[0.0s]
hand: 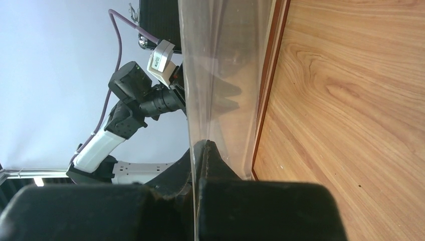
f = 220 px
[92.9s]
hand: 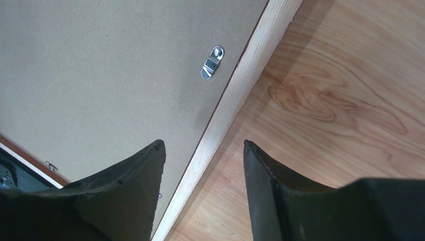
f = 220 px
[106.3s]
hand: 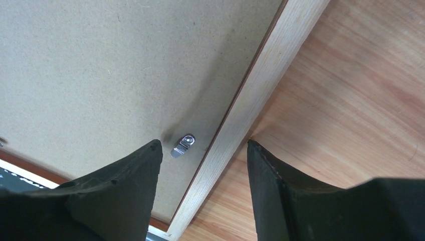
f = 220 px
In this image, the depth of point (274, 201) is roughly 0.080 metres.
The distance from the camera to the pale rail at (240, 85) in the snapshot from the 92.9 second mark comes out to 0.146 metres.
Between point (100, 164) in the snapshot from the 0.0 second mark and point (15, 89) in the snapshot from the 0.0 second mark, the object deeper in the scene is point (15, 89) in the snapshot from the 0.0 second mark.
